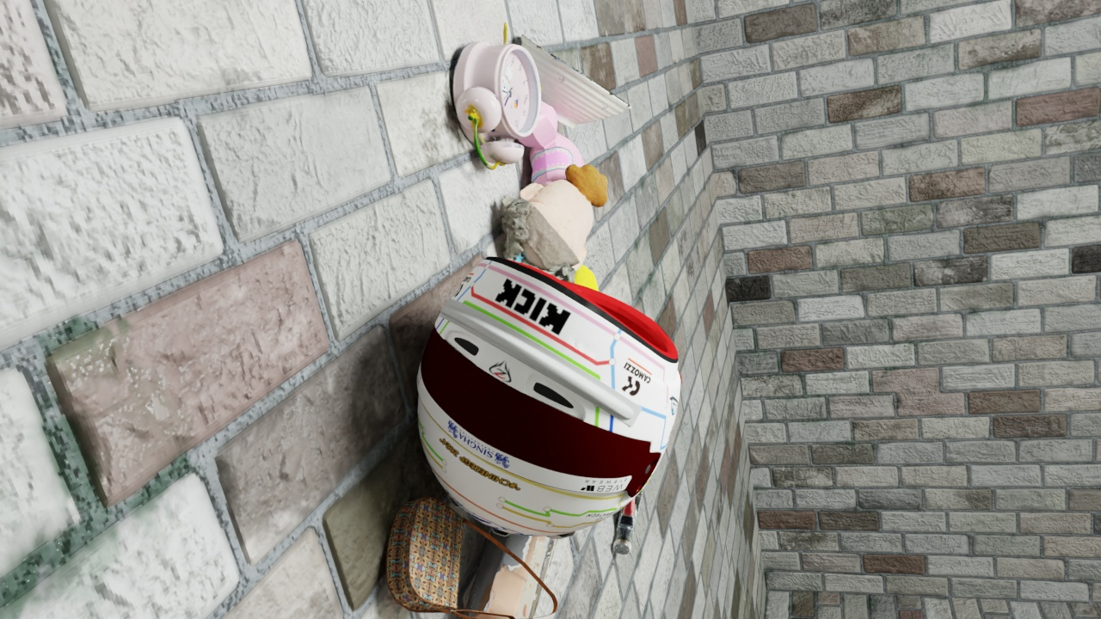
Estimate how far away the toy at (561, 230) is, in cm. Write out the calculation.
Opposite edges: (571, 164), (571, 281)
True size ≈ 14.4 cm
Apparent size = 281 - 164 = 117 px
Focal length ≈ 790 px
Distance from the camera = focal length * true size / apparent size = 790 * 14.4 / 117 = 97.2 cm
